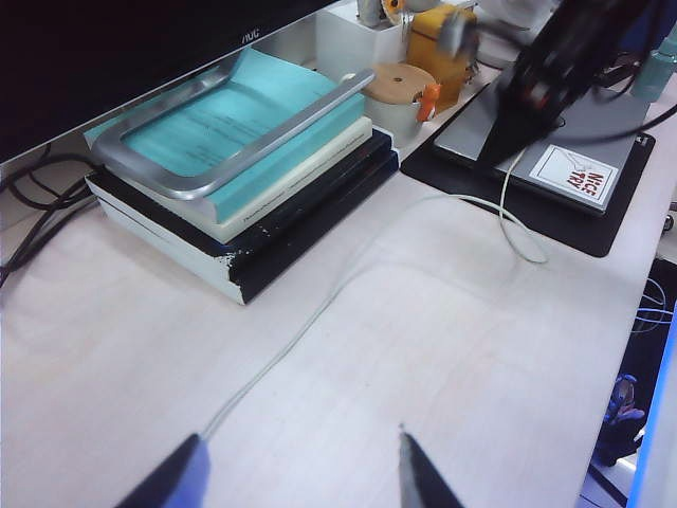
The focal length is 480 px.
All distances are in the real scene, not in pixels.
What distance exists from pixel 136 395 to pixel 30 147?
206mm

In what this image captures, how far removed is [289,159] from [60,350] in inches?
10.76

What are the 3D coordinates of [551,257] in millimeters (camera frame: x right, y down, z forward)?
(228, 2, 537)

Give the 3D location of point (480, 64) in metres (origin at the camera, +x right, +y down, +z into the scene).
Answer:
(0.240, -0.345, 0.869)

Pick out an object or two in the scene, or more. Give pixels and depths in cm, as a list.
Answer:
- black mat [601, 235]: 56.4 cm
- curl [524, 239]: 55.4 cm

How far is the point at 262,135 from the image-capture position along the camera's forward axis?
1.604 feet

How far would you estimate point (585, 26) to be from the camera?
366 millimetres

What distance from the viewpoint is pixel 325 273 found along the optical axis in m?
0.50

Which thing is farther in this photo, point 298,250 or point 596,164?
point 596,164

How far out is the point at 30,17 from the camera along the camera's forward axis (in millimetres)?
288

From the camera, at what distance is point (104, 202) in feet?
1.70

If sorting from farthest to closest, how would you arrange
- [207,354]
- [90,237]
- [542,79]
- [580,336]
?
[90,237], [580,336], [207,354], [542,79]

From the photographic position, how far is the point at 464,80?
756mm

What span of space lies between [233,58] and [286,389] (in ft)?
1.22

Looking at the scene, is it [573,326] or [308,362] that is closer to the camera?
[308,362]

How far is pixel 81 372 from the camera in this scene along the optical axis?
1.344ft

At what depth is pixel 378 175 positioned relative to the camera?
59.3 centimetres

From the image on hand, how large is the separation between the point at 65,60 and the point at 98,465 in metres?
0.29
